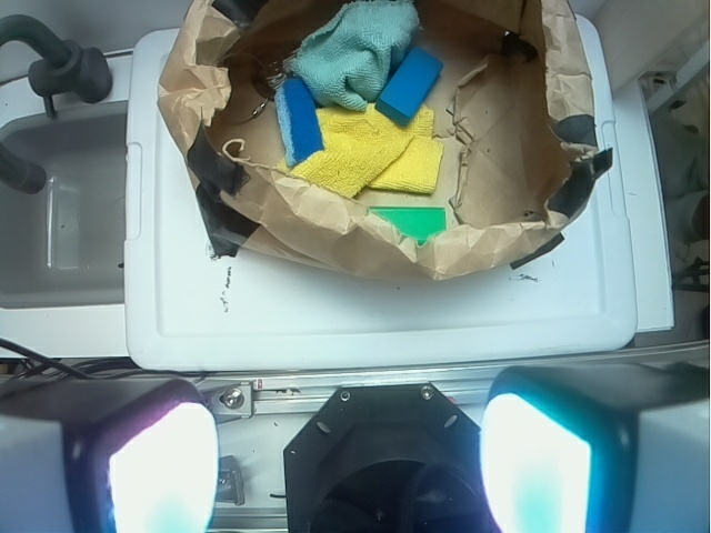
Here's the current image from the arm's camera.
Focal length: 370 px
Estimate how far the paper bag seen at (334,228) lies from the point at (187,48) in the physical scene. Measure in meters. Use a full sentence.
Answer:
The actual distance between the point at (187,48) and the paper bag seen at (334,228) is close to 0.133 m.
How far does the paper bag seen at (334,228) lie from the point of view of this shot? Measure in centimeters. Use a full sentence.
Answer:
Relative to the camera, the paper bag seen at (334,228) sits at a depth of 18.8 cm.
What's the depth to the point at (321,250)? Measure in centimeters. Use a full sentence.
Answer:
The camera is separated from the point at (321,250) by 20.5 cm.
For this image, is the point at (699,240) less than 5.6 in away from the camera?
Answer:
No
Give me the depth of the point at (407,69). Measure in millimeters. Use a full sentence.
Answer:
Looking through the camera, the point at (407,69) is about 281 mm away.
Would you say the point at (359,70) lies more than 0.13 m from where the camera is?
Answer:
Yes
